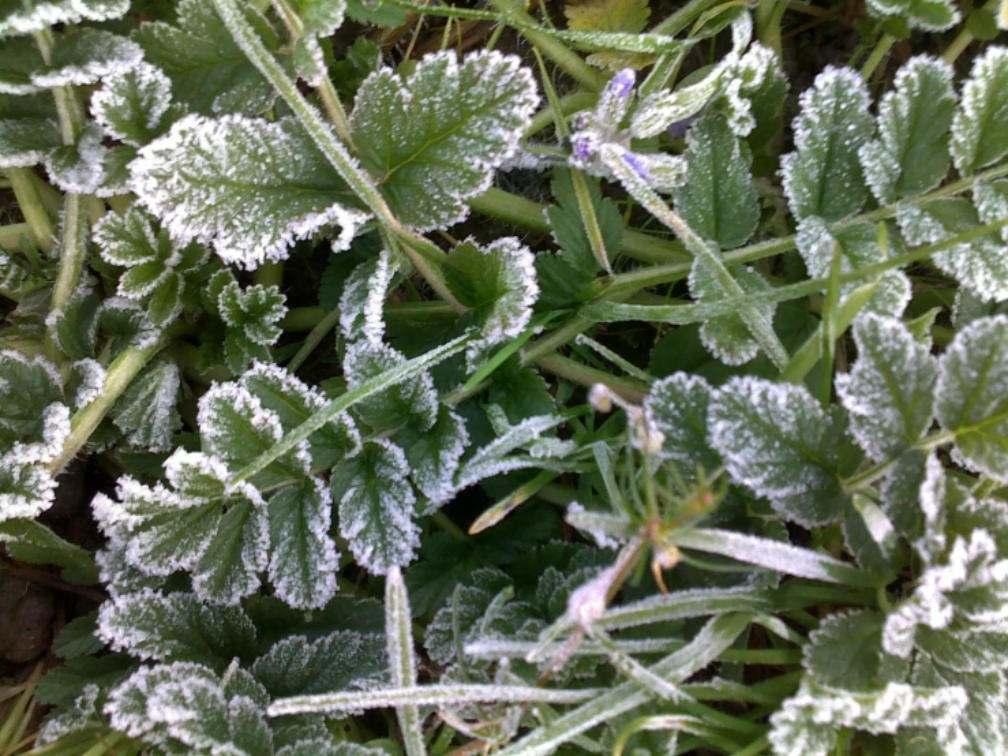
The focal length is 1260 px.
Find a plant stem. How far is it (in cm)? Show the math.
Position in the image: (104, 400)
Edge pixels: (49, 471), (162, 335)
Apparent span = √((162 − 49)² + (471 − 335)²) = 177 px
True span ≈ 3.0 cm
Depth = focal length × true span ÷ apparent span = 1260 × 3.0 ÷ 177 = 21.4 cm
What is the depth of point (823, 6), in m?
0.24
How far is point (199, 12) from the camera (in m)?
0.20
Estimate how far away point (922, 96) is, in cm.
19.8
